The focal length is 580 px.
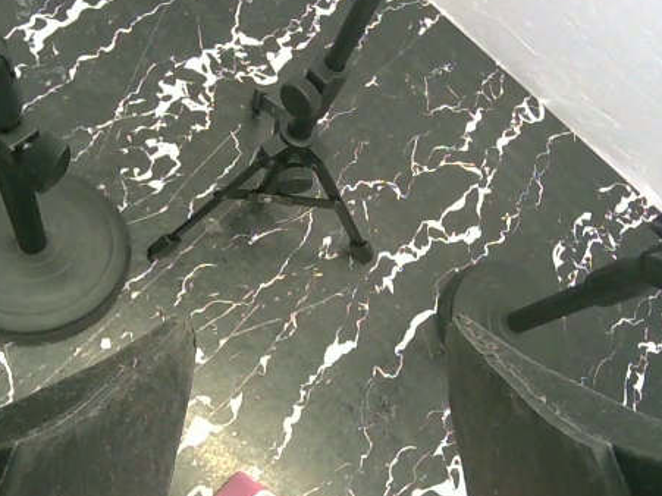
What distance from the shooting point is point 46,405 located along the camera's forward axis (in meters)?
0.086

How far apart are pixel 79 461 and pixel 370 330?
0.355 metres

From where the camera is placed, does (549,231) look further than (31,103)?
Yes

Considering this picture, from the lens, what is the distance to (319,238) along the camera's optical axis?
1.443ft

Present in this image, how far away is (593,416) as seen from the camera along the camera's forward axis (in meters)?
0.082

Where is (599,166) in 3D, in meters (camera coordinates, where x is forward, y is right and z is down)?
(0.576, 0.268, -0.081)

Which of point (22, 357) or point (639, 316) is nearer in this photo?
point (22, 357)

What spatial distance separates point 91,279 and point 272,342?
0.410ft

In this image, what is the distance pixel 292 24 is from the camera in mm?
507

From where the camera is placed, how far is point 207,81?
0.456 m

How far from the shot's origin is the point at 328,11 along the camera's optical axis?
1.729ft

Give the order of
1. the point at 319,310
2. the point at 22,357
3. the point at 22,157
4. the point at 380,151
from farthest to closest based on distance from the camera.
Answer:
the point at 380,151
the point at 319,310
the point at 22,357
the point at 22,157

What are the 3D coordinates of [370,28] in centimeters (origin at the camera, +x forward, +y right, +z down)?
(53.7, 3.7, -20.4)

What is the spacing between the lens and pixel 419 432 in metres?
0.411

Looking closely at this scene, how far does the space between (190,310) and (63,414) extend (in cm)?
31.1

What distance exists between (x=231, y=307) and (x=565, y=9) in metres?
0.392

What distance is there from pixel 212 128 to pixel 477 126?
24.8 centimetres

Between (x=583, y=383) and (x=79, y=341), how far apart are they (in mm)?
388

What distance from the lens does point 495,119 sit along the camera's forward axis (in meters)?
0.550

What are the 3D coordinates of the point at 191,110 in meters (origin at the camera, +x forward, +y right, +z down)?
(0.442, -0.107, -0.106)

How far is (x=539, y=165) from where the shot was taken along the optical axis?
1.798 feet

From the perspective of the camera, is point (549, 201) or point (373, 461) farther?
point (549, 201)

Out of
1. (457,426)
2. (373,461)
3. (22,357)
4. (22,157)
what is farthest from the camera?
(373,461)
